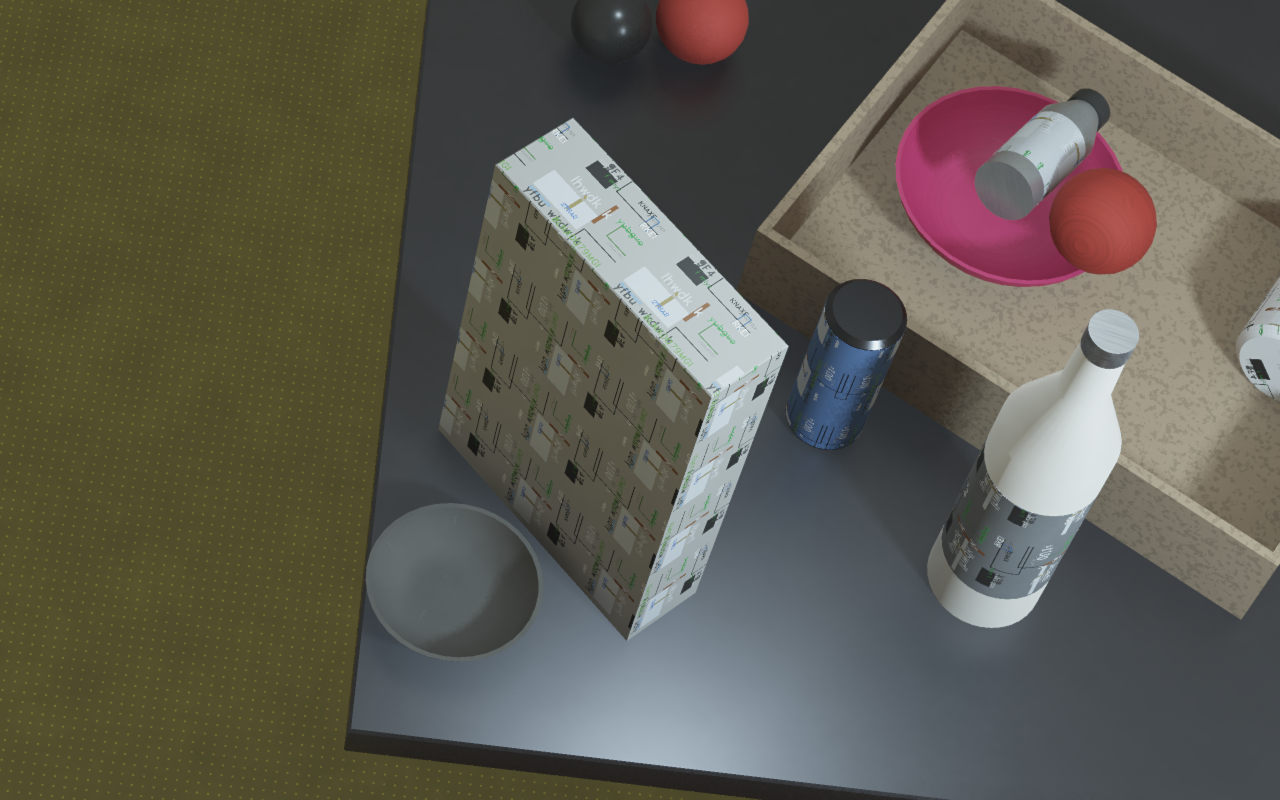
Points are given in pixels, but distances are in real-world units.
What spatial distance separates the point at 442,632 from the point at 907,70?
0.528m

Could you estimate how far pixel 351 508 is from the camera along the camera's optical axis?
10.425 feet

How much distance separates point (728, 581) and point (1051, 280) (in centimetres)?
31.4

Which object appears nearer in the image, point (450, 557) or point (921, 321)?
point (450, 557)

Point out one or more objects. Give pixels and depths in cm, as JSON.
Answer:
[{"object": "box", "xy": [605, 377], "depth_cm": 192.7}]

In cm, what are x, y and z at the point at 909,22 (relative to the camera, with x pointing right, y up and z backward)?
(19.4, 27.1, -238.7)

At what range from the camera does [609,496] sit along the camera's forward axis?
2004 millimetres

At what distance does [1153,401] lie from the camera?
2.249m

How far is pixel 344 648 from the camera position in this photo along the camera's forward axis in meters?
3.100

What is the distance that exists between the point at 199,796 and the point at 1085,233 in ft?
3.807

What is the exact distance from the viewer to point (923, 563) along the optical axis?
7.080ft

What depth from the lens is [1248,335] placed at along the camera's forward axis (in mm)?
2230

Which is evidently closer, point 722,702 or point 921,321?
point 722,702

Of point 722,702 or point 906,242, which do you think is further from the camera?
point 906,242

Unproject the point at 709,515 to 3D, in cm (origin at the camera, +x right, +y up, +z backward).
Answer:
(4.2, -7.0, -201.0)

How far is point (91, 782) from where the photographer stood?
2.991 meters

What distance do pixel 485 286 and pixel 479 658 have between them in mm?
233

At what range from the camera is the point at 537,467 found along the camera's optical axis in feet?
6.767
